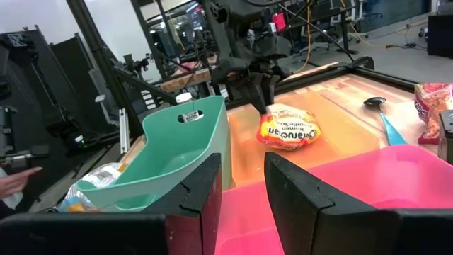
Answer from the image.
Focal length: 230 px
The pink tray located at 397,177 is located 24.6 cm from the end effector's fingertips.
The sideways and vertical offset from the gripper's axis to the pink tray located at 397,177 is 18.8 cm right and 9.1 cm down.
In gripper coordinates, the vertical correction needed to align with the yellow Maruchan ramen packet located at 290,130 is 9.5 cm down.
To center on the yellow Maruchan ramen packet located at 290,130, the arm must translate right.
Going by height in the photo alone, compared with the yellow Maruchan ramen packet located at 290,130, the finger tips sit lower.
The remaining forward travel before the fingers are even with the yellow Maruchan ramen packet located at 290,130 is 29.2 cm.
